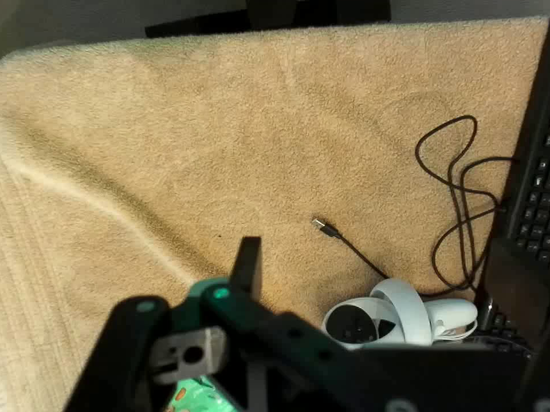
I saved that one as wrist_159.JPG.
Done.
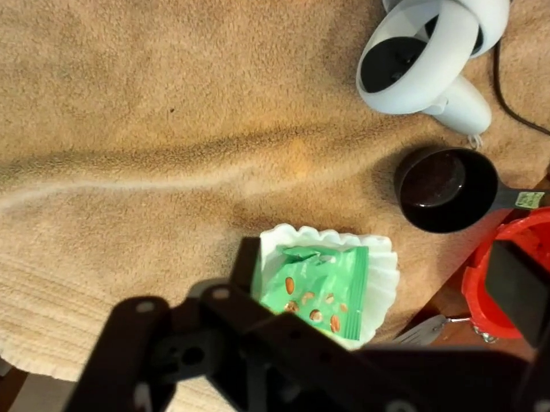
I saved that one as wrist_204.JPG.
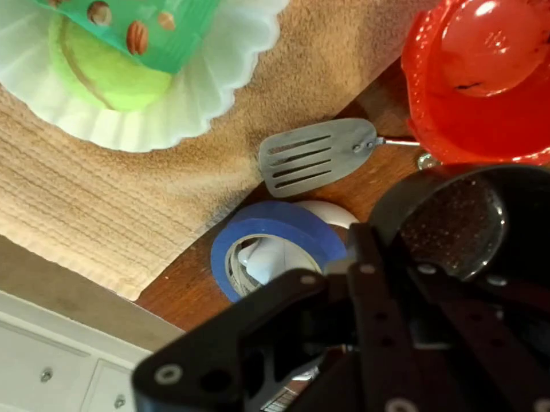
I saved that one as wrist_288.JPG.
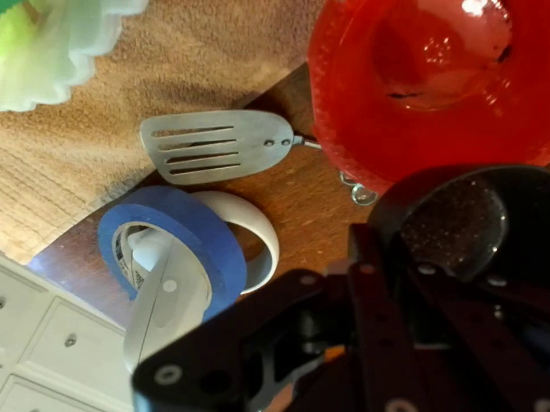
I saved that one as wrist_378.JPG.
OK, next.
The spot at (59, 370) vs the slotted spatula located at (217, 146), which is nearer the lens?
the slotted spatula located at (217, 146)
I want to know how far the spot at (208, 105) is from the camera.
257 millimeters
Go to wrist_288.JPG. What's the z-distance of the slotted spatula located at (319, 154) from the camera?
287 millimeters
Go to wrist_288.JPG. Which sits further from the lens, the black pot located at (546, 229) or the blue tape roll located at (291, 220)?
the blue tape roll
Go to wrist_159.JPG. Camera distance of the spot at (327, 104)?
463 millimeters
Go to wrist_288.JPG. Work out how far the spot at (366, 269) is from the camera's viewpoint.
127 millimeters
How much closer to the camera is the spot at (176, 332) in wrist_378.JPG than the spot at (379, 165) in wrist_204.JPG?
142 millimeters
